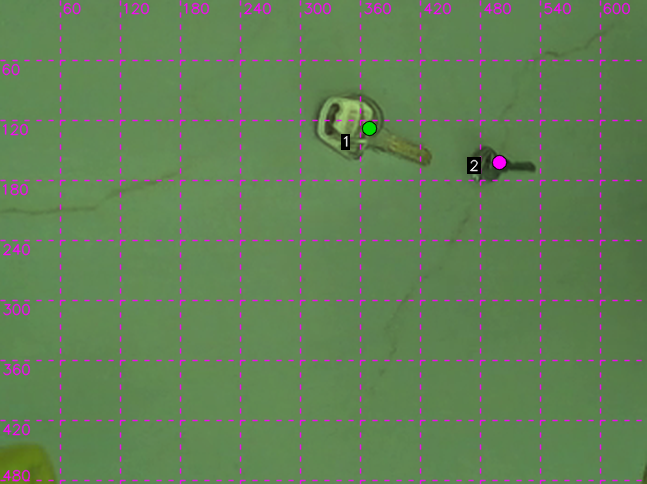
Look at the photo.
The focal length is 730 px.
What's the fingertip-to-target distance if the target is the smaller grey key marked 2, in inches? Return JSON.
{"estimate_in": 9.5}

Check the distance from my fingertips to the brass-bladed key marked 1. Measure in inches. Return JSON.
{"estimate_in": 8.3}

